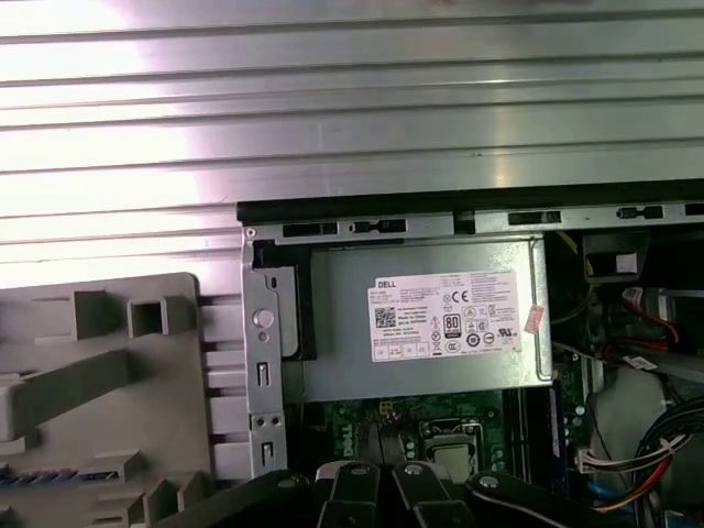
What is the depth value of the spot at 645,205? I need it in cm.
21.9
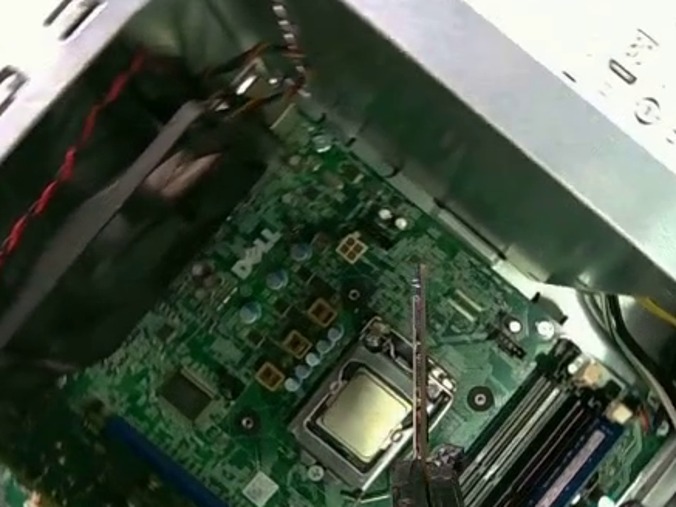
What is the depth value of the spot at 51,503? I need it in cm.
21.3
